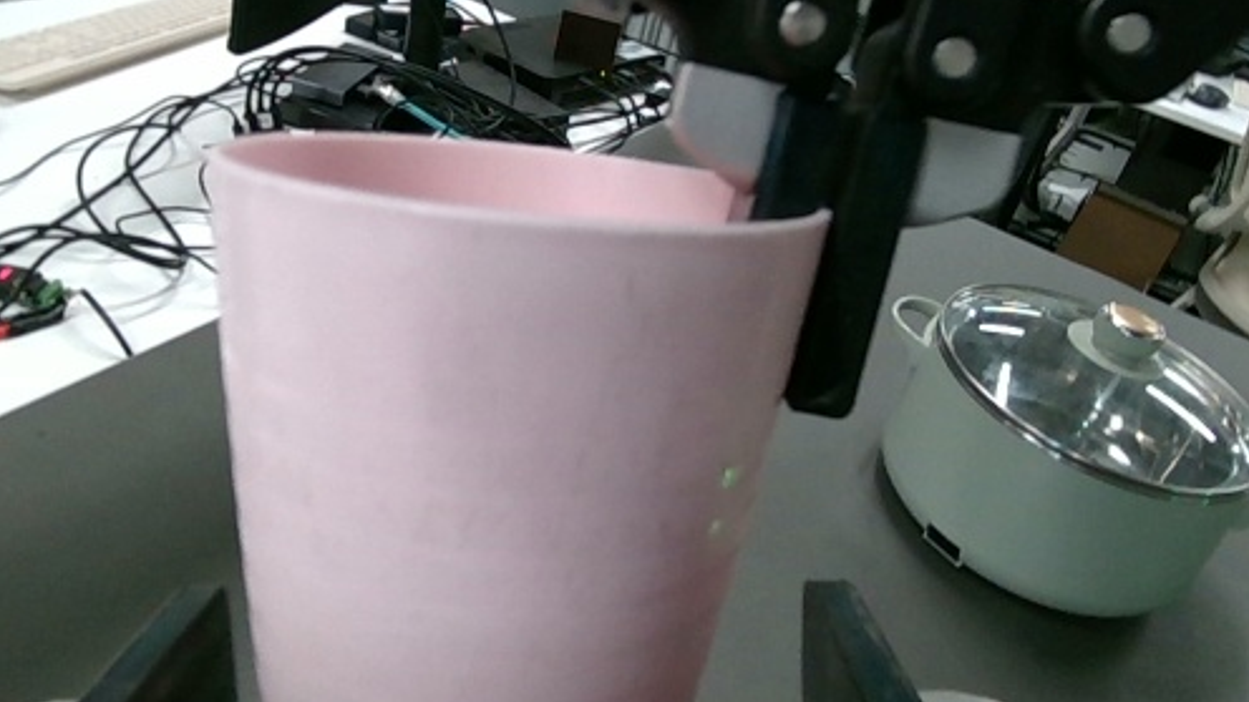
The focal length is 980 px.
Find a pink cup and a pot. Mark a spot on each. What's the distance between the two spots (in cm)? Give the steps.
Pink cup: pixel (504, 356), depth ≈ 10.7 cm
Pot: pixel (1063, 449), depth ≈ 62.7 cm
Offset across the image ≈ 33.5 cm
Depth offset = 62.7 − 10.7 = 52.0 cm
Distance = √(offset across the image² + depth offset²) = √(33.5² + 52.0²) = 61.9 cm
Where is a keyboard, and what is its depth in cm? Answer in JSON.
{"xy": [46, 59], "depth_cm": 108.1}
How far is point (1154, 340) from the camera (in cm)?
67.8
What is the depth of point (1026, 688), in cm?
63.5
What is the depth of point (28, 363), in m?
0.71
